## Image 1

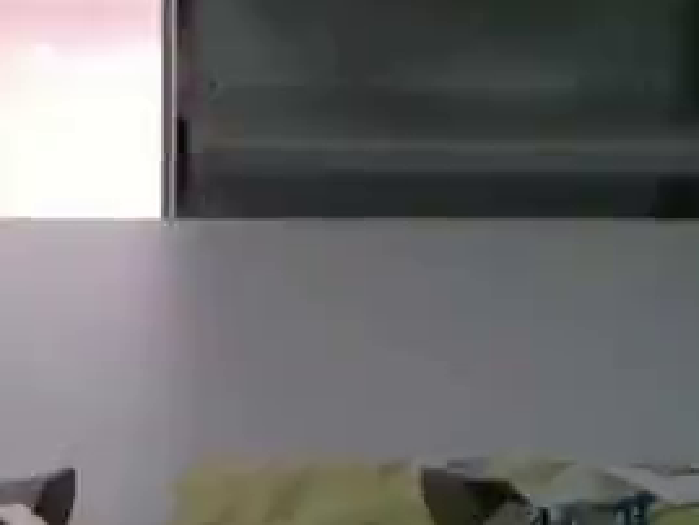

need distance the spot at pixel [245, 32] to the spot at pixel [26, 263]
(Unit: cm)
103
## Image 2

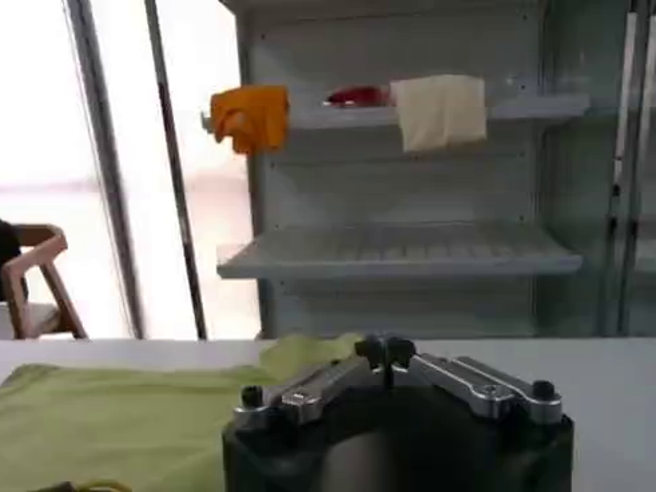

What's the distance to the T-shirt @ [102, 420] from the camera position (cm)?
45
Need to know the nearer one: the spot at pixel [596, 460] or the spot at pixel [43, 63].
spot at pixel [596, 460]
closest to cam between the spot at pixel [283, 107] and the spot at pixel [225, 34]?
spot at pixel [283, 107]
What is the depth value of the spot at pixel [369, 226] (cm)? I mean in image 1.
63
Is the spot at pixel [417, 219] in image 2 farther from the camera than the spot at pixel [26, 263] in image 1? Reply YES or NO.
YES
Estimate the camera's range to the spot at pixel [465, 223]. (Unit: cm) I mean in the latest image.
135
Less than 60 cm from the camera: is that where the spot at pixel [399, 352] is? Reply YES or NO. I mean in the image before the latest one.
YES
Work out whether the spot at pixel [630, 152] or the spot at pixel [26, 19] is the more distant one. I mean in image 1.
spot at pixel [26, 19]
